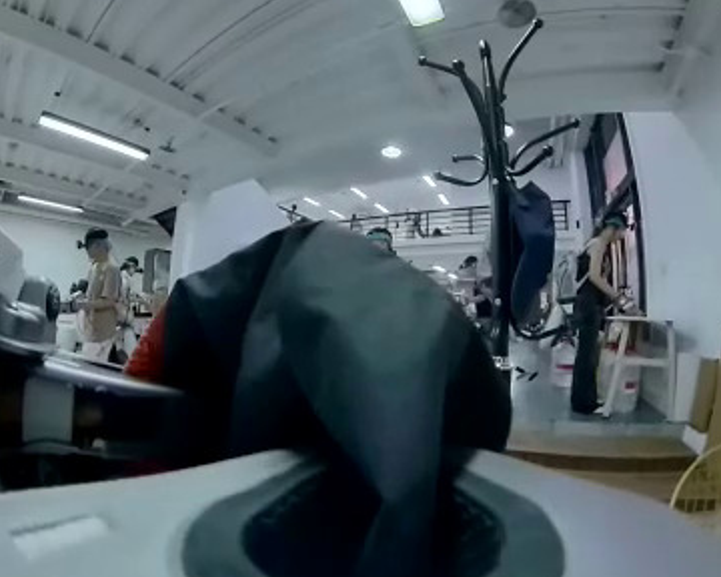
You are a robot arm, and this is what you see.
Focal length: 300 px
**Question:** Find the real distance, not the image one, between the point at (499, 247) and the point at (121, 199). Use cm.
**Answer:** Looks like 556.3 centimeters.

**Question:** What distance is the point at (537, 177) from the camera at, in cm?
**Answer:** 521.1 centimeters, roughly.

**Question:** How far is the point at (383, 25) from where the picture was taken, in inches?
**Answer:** I'd say 61.6 inches.

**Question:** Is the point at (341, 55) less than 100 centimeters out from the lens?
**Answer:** no

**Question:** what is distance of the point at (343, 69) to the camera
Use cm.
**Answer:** It's about 201.8 centimeters away.

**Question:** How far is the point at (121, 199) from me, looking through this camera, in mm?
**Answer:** 4059 millimeters, roughly.

